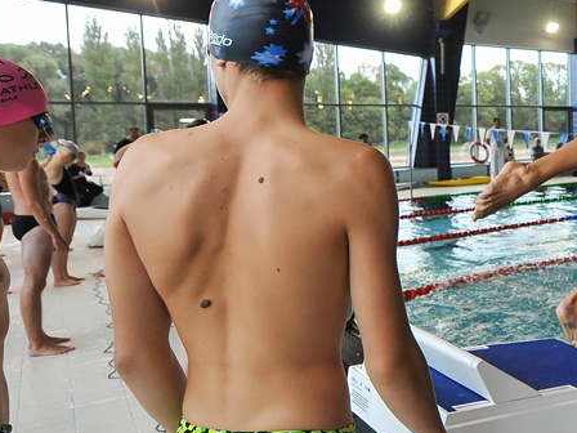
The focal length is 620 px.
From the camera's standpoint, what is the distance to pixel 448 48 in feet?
48.6

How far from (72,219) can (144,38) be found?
7022 mm

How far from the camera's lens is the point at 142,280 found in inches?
42.6

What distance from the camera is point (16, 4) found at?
11776 millimetres

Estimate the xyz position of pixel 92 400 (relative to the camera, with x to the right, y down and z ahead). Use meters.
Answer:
(-0.99, 0.95, 3.47)

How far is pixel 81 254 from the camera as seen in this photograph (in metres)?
8.37

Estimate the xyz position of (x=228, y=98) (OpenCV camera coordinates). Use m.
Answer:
(-0.09, -0.20, 1.05)

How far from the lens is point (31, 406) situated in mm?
3460

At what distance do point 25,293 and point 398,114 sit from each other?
12.3m

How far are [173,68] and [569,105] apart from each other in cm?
1153

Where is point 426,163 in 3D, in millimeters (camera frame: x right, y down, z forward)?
(3556, -1372, 15401)

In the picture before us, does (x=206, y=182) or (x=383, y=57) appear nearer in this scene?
(x=206, y=182)

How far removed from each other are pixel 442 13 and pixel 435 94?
1.95 meters

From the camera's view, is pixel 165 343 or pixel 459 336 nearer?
pixel 165 343

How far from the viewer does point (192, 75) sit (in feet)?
43.6

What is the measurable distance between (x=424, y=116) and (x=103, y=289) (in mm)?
10769

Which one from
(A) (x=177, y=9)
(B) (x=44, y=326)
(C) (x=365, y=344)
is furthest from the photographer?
(A) (x=177, y=9)

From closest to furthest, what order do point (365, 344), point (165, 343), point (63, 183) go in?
point (365, 344) → point (165, 343) → point (63, 183)

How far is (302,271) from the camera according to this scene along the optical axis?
935mm

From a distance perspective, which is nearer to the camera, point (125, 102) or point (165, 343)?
point (165, 343)

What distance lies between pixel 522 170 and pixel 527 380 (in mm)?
1176

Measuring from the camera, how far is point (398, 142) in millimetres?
15483

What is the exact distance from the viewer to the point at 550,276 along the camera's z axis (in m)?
5.30
